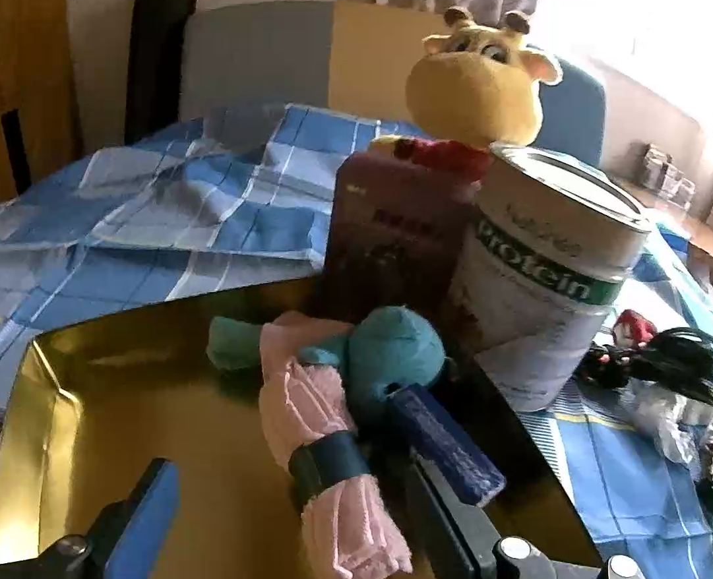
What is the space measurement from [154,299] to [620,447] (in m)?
0.42

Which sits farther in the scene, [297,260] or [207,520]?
[297,260]

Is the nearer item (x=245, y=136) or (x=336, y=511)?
(x=336, y=511)

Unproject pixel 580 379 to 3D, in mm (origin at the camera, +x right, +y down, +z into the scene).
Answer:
(207, 72, 325)

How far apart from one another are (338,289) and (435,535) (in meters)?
0.25

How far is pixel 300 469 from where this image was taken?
0.18 m

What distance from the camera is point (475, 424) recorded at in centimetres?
22.8

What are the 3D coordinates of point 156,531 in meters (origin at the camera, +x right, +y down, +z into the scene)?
(-0.050, 0.061, 0.081)

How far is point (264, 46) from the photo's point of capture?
0.85 metres

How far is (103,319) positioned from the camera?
0.24m

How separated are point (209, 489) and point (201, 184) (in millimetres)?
431

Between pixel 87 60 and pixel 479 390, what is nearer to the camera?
pixel 479 390

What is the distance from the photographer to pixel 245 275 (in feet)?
1.21

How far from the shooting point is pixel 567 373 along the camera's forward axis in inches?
10.65

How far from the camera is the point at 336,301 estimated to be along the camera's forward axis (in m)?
0.32

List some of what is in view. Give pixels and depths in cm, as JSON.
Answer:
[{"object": "maroon box", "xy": [394, 239], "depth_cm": 31.1}, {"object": "blue block", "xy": [447, 444], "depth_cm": 18.2}, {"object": "teal cloth", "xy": [394, 351], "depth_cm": 21.9}, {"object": "rolled pink towel", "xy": [335, 457], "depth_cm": 18.2}, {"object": "gold tray", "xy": [137, 424], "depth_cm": 22.5}]

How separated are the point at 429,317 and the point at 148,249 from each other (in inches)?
11.50

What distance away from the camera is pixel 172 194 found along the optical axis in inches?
20.04
